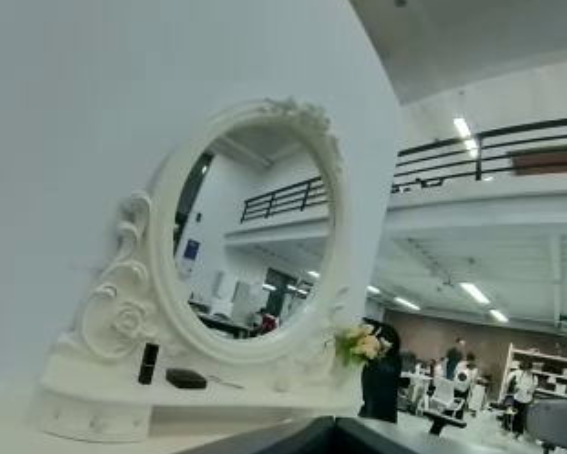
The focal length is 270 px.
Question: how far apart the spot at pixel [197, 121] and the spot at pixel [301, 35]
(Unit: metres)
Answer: 0.476 metres

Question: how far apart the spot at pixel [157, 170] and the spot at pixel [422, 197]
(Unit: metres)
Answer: 3.090 metres

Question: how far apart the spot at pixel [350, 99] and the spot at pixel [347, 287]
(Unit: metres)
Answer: 0.650 metres

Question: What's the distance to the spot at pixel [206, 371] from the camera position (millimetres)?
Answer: 553 millimetres

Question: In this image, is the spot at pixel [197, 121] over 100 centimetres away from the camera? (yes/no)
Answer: no

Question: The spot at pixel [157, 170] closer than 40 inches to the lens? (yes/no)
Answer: yes

